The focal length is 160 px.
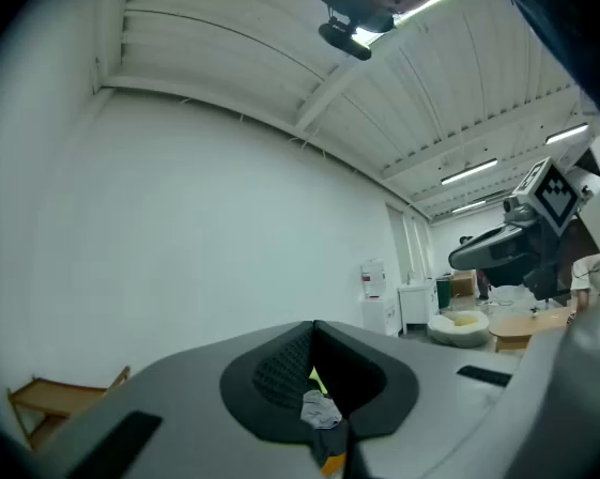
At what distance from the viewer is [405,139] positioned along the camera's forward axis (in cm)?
191.5

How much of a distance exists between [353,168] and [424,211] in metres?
2.919

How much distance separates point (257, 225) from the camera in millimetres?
1256

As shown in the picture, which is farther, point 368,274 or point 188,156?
point 368,274

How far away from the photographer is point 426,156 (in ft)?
6.726

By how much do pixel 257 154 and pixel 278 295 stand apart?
1.279 metres

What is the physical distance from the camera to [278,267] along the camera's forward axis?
4.140 feet

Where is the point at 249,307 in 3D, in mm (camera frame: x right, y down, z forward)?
(-362, 482, 1074)

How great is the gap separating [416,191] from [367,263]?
2974 mm

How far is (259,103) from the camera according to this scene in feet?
4.581

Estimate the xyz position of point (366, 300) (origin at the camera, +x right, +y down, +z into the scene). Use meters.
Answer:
(0.745, 0.701, 1.655)

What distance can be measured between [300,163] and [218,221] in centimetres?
107.3

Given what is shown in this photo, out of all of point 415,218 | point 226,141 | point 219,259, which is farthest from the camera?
point 415,218

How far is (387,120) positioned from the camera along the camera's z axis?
1.638 m

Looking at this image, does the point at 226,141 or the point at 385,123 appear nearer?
the point at 226,141

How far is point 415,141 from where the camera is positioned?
75.82 inches

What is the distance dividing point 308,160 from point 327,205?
0.577 m

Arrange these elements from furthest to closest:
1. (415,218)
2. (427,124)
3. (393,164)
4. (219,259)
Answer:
(415,218) → (393,164) → (427,124) → (219,259)

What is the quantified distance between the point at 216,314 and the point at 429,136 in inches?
132.94

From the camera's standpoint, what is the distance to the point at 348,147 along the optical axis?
2.055m

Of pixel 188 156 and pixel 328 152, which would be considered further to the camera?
pixel 328 152

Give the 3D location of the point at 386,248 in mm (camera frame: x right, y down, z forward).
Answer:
(1267, 133, 2152)

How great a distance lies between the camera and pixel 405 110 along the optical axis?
1436 millimetres
